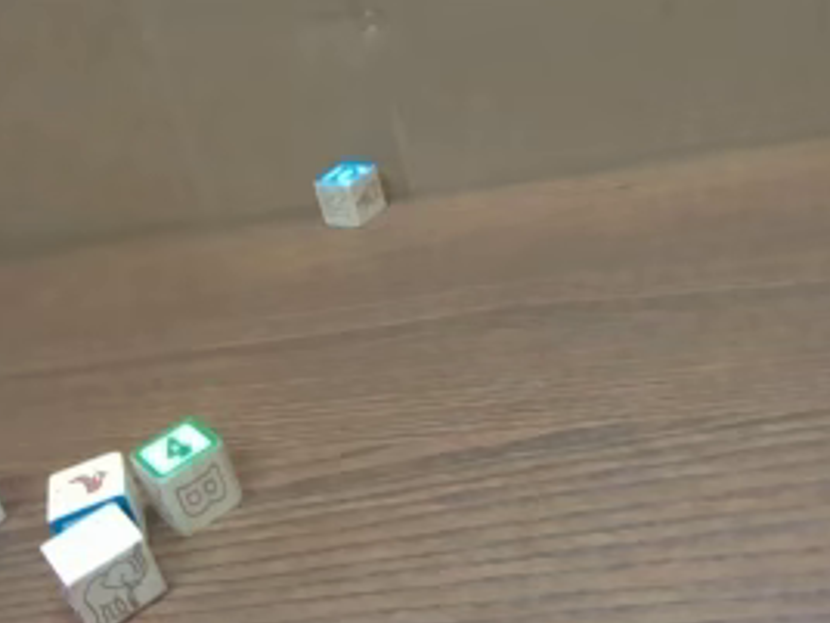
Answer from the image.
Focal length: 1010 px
Input: How wide is the green-topped cube, so I know how far to open the claw? Measure in centimeters. Reply in plain English.
Output: For the green-topped cube, the width is 3.3 cm.
